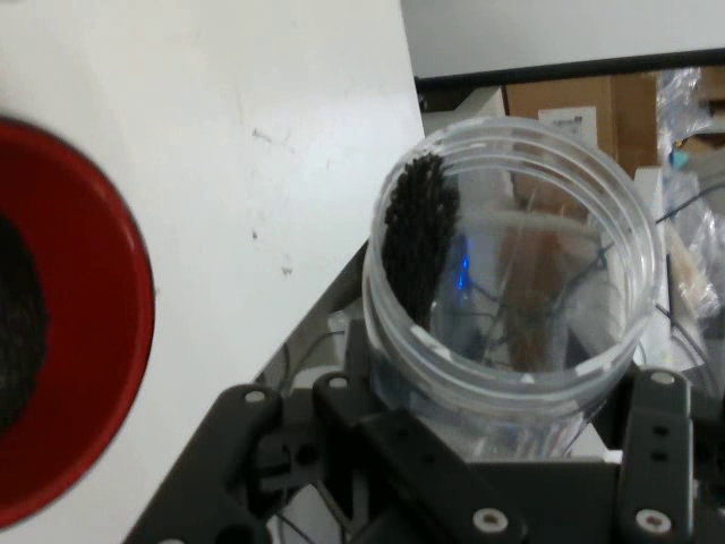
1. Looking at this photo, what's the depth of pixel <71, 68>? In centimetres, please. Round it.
35
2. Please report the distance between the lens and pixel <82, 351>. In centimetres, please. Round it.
33
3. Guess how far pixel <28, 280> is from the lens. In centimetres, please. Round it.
32
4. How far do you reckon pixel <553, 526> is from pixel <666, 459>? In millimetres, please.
26
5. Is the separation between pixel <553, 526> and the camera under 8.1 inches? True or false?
true
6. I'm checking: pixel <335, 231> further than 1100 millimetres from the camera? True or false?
false
